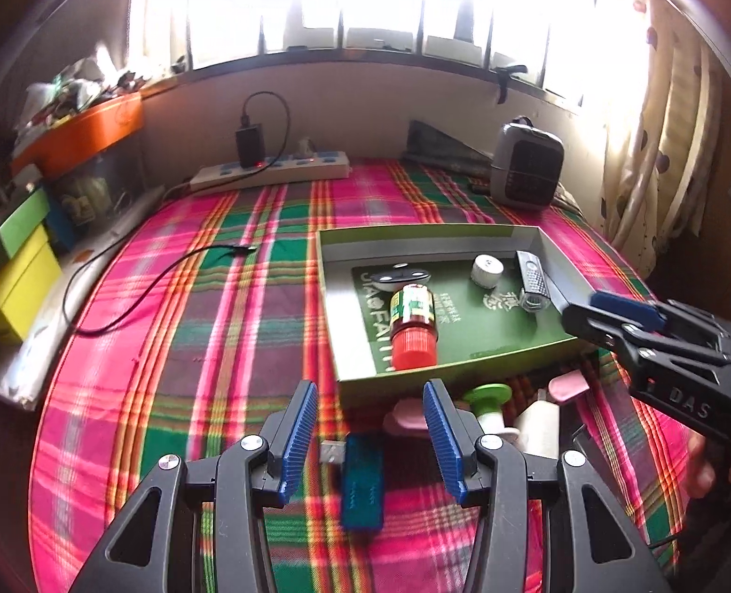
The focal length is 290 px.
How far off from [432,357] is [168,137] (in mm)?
587

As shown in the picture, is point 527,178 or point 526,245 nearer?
point 526,245

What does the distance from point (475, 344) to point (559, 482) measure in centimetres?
15.0

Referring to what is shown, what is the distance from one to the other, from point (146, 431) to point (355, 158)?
0.517 metres

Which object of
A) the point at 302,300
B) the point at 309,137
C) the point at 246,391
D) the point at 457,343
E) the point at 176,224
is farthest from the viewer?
the point at 309,137

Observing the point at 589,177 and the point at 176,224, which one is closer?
the point at 176,224

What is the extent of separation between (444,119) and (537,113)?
22.1 centimetres

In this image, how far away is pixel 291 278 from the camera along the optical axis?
247 millimetres

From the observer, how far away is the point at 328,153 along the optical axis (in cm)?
44.3

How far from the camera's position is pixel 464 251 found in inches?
10.98

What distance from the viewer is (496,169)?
14.46 inches

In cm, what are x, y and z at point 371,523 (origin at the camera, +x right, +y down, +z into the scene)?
(0.3, 10.7, 10.7)

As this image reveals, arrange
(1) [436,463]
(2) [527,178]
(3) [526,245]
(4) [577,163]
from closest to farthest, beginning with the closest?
(1) [436,463]
(3) [526,245]
(2) [527,178]
(4) [577,163]

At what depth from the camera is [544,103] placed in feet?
1.408

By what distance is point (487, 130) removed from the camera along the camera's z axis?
47.6 centimetres

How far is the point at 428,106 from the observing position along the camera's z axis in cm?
44.5

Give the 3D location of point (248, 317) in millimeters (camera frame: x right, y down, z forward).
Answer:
(-91, 15, 213)

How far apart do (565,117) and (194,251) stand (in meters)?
0.749

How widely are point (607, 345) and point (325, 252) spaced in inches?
8.81

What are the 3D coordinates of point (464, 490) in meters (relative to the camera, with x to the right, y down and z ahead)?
(0.026, 0.051, 0.060)

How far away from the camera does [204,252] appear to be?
272 millimetres

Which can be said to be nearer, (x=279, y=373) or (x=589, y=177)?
(x=279, y=373)

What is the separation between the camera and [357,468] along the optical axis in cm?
12.7
